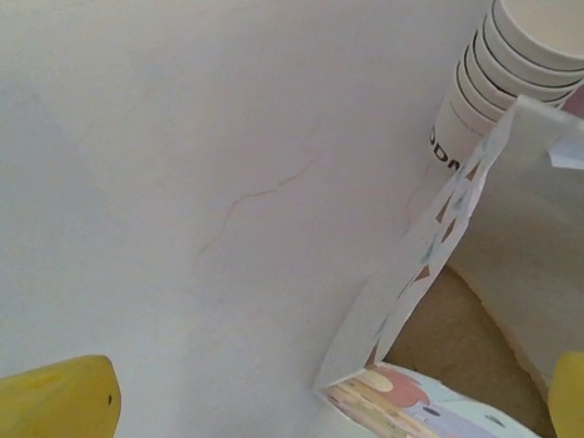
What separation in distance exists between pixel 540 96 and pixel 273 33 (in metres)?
0.296

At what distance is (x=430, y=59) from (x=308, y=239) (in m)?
0.251

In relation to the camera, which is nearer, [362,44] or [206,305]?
[206,305]

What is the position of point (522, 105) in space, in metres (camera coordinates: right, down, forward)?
(0.087, -0.043, 0.177)

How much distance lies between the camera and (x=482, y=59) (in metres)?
0.336

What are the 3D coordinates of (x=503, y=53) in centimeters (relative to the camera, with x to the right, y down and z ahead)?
(14.1, -11.1, 31.3)

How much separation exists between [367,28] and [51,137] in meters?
0.339

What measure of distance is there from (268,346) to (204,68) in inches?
11.04

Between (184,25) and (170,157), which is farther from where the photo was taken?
(184,25)

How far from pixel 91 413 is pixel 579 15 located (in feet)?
1.157

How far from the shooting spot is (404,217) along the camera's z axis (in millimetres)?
449

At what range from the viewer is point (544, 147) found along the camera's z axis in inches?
7.38

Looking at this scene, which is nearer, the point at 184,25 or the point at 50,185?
the point at 50,185

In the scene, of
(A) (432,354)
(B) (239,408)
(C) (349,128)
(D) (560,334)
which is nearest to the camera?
(A) (432,354)

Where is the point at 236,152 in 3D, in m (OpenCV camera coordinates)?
(-0.051, -0.063, 0.464)

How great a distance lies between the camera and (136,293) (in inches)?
16.14

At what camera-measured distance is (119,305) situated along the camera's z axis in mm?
405

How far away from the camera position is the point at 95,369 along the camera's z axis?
91 millimetres

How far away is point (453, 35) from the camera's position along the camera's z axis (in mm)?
537

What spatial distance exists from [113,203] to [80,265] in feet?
0.194

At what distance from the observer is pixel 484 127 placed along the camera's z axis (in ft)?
1.230

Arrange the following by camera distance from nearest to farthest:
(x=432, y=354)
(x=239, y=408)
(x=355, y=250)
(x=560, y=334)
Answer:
(x=432, y=354) → (x=560, y=334) → (x=239, y=408) → (x=355, y=250)

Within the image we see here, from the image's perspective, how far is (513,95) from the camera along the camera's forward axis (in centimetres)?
33.3
